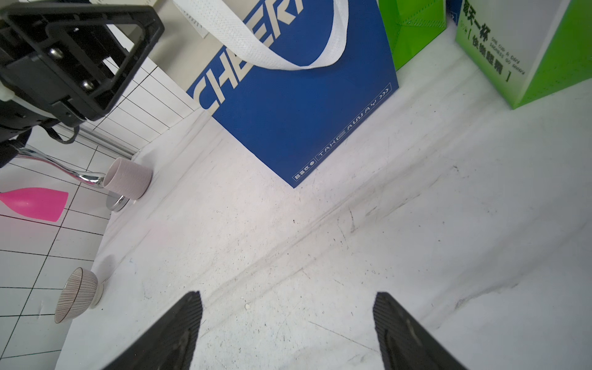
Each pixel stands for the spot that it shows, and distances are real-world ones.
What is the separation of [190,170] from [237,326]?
0.365 meters

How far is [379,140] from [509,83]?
4.89 inches

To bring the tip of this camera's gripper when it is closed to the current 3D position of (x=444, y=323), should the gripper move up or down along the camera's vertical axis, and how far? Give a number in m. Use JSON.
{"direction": "down", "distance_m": 0.061}

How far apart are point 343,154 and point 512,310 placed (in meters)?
0.212

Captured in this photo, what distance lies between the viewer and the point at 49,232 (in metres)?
0.618

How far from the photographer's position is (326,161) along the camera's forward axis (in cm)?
31.0

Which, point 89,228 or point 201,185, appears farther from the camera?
point 89,228

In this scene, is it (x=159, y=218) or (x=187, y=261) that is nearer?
(x=187, y=261)

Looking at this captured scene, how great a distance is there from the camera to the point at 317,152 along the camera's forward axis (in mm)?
298

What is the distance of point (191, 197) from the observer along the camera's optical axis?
476mm

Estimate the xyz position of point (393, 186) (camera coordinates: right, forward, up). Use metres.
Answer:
(0.125, 0.243, -0.001)

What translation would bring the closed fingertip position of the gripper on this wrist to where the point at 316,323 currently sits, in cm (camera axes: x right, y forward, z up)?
(3.2, 13.8, -9.6)

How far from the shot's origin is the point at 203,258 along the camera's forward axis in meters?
0.376

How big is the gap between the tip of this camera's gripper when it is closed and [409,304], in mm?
162

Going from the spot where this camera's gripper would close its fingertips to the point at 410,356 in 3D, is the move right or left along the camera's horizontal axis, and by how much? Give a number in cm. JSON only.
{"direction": "right", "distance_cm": 4.2}

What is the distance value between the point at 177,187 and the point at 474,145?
0.572 metres

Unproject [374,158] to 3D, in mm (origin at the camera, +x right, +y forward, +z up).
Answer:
(113, 269, 32)

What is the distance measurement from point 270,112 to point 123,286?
545 millimetres

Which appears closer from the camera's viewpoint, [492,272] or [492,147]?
[492,272]

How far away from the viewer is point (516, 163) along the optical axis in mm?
190

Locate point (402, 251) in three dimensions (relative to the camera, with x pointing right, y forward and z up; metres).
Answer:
(0.119, 0.214, -0.065)

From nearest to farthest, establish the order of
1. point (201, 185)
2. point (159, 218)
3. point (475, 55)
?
point (475, 55)
point (201, 185)
point (159, 218)

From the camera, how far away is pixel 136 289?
45.7 centimetres

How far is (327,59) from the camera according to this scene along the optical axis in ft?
0.682

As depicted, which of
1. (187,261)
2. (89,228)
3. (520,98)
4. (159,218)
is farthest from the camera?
(89,228)

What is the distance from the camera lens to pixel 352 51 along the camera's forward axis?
0.761ft

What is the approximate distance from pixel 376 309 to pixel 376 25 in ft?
0.897
